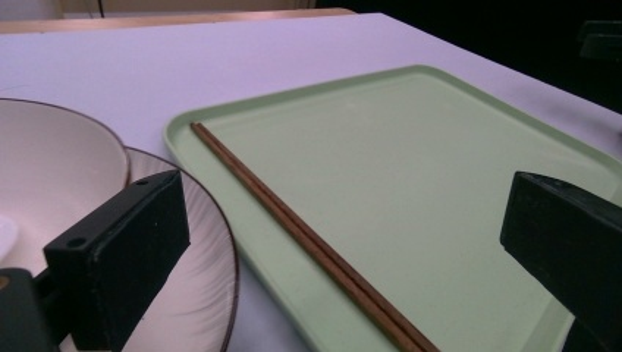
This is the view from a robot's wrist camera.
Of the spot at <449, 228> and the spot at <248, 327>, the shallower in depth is the spot at <248, 327>.
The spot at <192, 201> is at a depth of 170 mm.
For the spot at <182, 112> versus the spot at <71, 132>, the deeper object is the spot at <182, 112>.
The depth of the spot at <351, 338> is 154 mm.
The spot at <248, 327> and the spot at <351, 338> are 50 mm apart.
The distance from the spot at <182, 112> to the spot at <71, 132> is 115 mm.
